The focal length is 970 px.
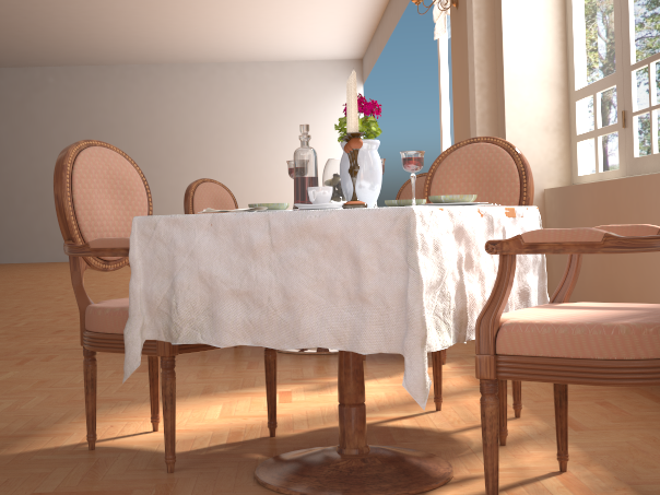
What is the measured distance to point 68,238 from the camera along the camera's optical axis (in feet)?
9.37

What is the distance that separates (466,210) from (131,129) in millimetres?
18087

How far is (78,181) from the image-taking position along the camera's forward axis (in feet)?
9.39

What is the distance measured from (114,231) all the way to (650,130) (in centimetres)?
237

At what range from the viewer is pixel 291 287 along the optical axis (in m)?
2.14

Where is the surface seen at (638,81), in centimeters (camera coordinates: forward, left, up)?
(427, -136, 73)

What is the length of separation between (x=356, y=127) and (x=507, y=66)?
3.27m

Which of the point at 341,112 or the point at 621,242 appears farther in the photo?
the point at 341,112

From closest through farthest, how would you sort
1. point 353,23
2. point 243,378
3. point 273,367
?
point 273,367 → point 243,378 → point 353,23

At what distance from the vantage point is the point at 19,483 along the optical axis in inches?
98.4

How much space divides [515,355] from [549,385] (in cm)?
182

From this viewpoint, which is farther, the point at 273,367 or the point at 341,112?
the point at 341,112

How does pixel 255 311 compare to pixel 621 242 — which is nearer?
pixel 621 242

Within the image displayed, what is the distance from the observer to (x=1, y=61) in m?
18.8

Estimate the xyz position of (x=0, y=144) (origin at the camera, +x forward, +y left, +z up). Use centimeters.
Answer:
(1950, 672, 209)

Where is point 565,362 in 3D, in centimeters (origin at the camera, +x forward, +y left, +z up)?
(199, -48, -23)

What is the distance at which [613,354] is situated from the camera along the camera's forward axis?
196cm

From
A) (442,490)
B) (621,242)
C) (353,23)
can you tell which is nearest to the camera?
(621,242)

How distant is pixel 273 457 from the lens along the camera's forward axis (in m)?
2.67

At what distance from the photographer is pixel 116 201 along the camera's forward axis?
3002 mm

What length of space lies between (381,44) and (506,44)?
10832 mm

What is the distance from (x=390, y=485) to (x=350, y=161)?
2.56ft

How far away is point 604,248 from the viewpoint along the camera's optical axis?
194cm
